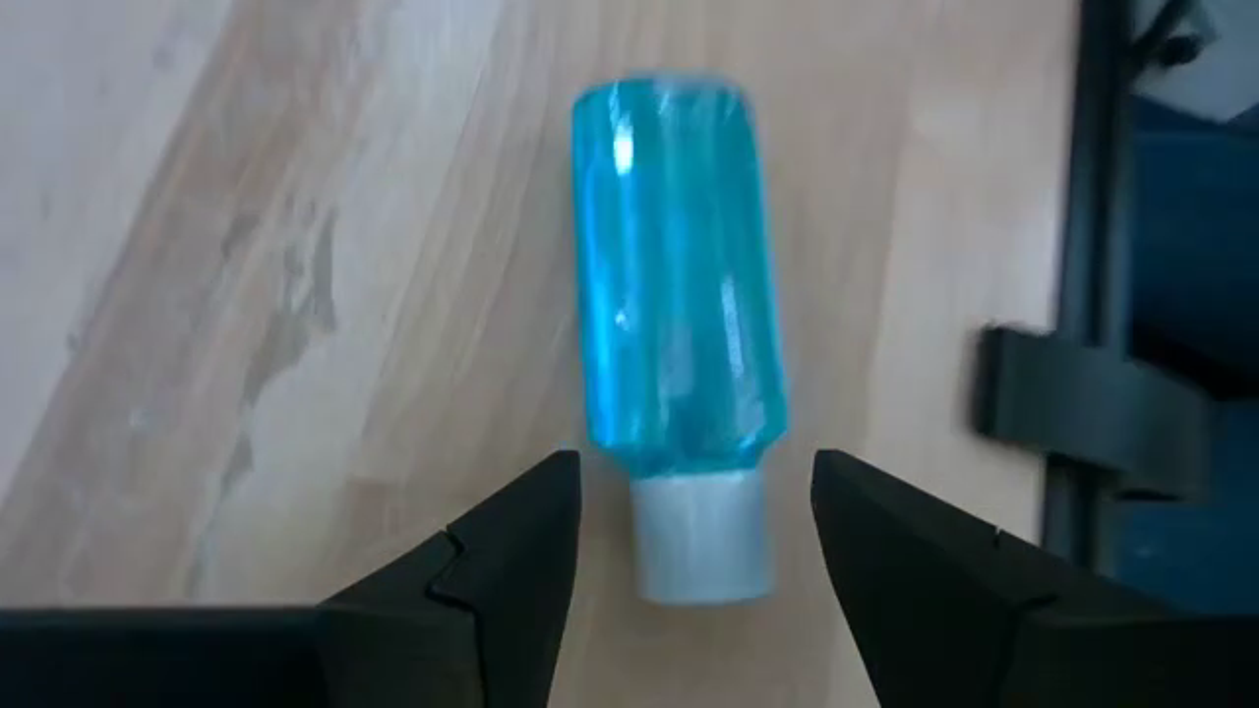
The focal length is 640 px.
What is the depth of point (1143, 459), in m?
0.141
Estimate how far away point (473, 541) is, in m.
0.072
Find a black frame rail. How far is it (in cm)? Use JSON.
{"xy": [1102, 295], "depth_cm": 15.6}
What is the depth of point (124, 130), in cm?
11.3
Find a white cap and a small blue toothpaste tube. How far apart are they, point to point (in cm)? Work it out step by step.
White cap: pixel (701, 541), depth ≈ 10.3 cm
Small blue toothpaste tube: pixel (675, 353), depth ≈ 10.4 cm
Gap in the image plane ≈ 3.1 cm
Depth gap = 10.4 - 10.3 = 0.1 cm
Distance = sqrt(gap in the image plane^2 + depth gap^2) = sqrt(3.1^2 + 0.1^2) = 3.1 cm
